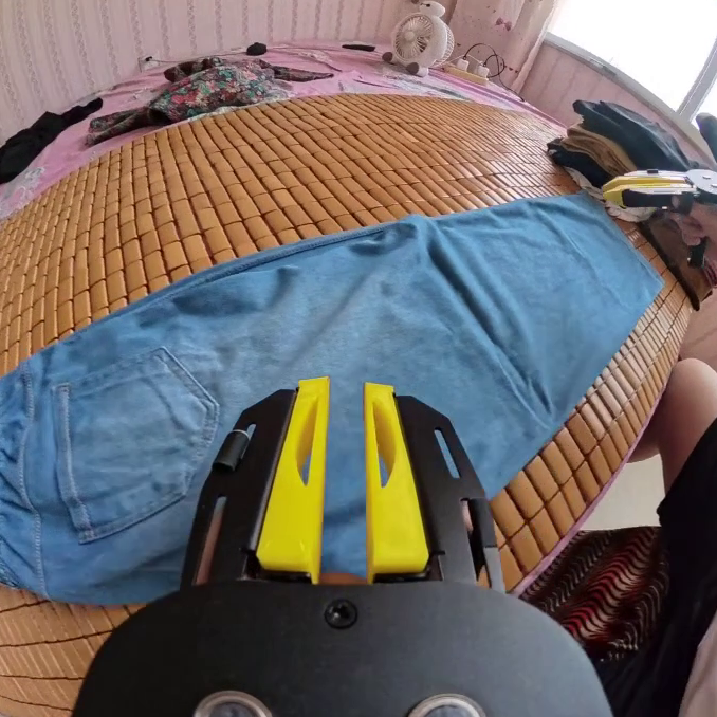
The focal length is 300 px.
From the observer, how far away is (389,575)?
56 millimetres

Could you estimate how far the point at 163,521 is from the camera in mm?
148

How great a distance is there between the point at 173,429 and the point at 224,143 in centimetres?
42.9

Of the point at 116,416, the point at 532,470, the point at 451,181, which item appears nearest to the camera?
the point at 116,416

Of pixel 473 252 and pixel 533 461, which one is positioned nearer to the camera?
pixel 533 461

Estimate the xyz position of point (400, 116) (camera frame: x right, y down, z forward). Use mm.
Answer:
(82, -473, 472)

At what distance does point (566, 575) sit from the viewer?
1.058ft

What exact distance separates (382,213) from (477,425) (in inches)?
9.66

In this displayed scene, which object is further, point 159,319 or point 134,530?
point 159,319

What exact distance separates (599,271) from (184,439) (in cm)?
52.0

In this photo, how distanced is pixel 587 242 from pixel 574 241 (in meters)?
0.040

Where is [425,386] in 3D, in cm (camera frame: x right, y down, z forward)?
(5.0, 2.0, 21.7)

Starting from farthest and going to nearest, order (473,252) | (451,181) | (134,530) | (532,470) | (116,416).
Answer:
(451,181)
(473,252)
(532,470)
(116,416)
(134,530)

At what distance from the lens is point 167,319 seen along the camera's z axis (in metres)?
0.210

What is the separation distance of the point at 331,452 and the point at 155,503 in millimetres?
125

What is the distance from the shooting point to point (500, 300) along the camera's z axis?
0.879 ft

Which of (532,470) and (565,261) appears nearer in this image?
(532,470)

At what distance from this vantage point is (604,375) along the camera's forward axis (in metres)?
0.257

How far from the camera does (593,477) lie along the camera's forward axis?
0.207 metres

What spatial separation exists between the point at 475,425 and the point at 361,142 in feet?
1.430

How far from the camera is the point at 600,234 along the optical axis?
0.391 metres

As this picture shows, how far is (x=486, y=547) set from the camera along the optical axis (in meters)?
0.061

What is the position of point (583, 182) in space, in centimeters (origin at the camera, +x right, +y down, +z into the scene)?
(48.9, -39.4, 47.8)
